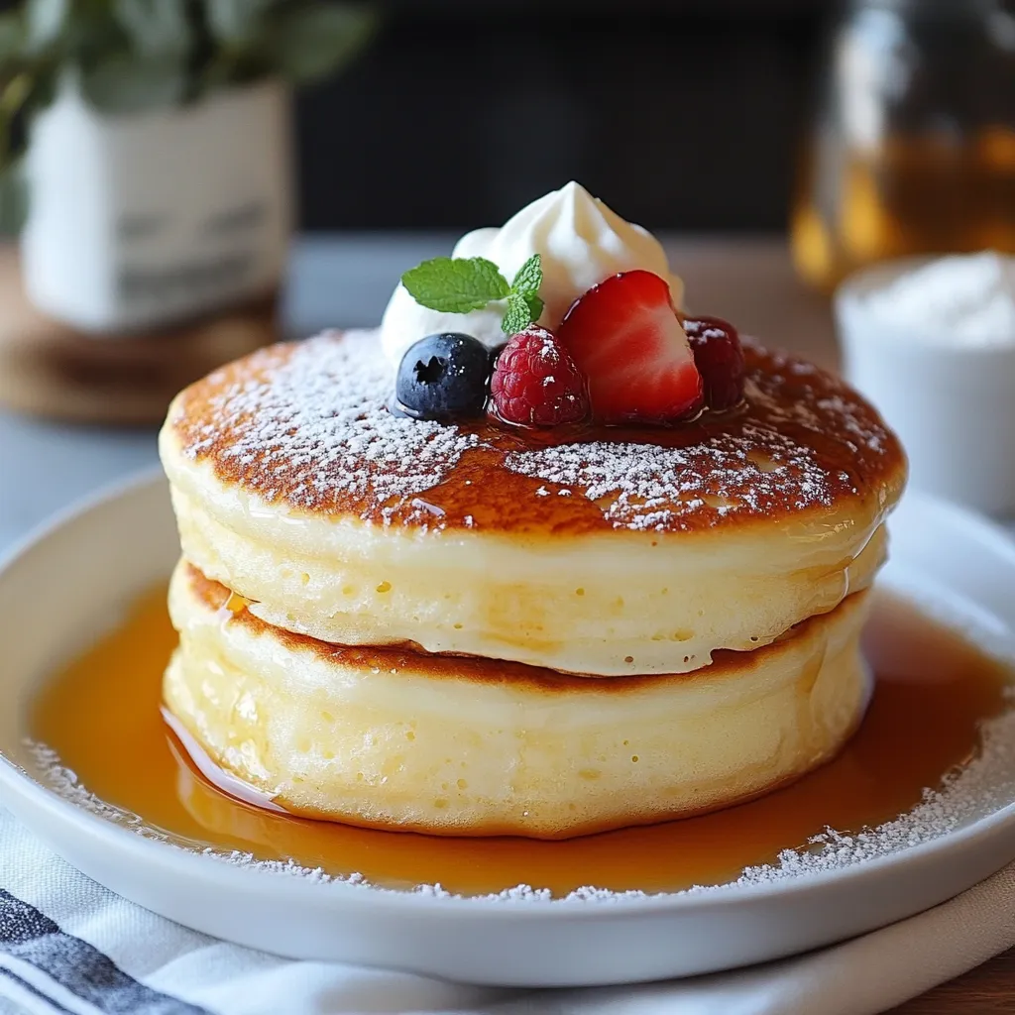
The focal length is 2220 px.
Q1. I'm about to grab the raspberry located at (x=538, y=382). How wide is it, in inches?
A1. Approximately 0.6 in

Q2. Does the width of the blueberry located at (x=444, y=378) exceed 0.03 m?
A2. No

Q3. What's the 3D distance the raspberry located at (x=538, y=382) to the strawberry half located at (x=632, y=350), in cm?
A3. Approximately 1.8 cm

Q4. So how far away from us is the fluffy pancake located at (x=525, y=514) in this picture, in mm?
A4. Approximately 340 mm

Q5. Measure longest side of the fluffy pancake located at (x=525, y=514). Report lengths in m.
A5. Approximately 0.111 m

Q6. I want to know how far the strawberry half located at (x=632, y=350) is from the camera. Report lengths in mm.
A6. Approximately 363 mm

